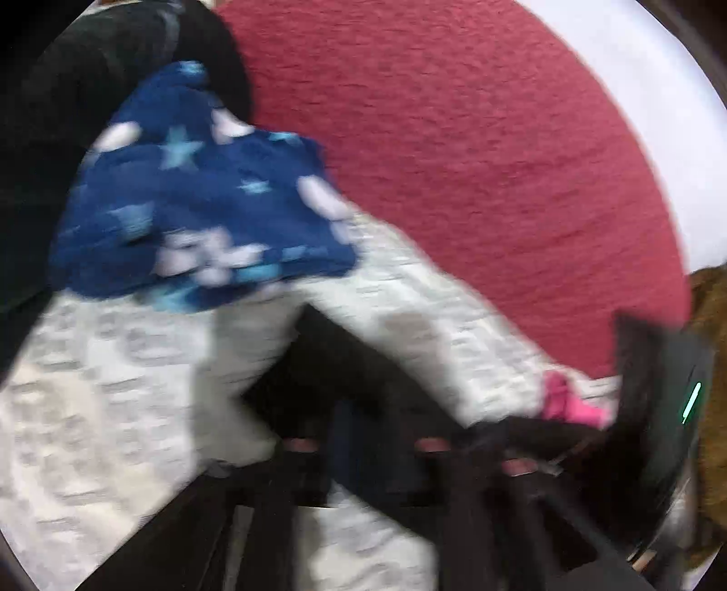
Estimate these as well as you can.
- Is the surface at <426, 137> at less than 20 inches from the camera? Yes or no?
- Yes.
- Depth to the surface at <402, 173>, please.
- 33.4 centimetres.
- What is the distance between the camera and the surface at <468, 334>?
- Around 38.0 centimetres.
